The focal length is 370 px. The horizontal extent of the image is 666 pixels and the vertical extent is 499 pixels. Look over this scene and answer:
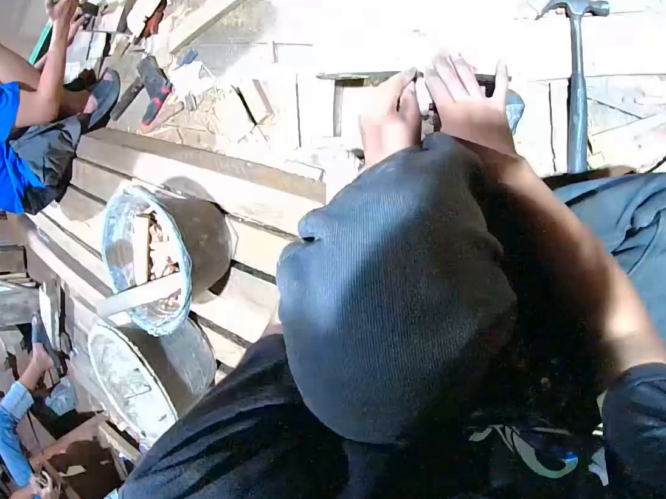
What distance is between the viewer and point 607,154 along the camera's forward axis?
1.513 feet

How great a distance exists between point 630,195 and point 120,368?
1027 millimetres

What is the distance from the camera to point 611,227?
325 millimetres

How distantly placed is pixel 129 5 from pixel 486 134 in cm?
109.0

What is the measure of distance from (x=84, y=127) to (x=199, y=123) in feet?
1.405

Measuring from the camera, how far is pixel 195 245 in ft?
1.869

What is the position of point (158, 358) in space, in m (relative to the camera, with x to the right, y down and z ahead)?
(-0.515, 0.308, 0.967)

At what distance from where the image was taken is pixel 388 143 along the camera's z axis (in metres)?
0.413

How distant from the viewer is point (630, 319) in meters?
0.252

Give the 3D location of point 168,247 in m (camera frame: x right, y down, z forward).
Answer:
(-0.289, -0.003, 0.609)

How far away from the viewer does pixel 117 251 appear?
632 millimetres

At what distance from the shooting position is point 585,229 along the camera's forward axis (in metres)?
0.307

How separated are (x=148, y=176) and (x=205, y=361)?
16.48 inches

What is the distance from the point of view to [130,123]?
37.99 inches

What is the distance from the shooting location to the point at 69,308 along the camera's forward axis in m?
1.504

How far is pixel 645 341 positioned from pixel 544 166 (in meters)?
0.376

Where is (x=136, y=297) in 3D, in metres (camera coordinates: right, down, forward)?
(-0.364, 0.085, 0.612)
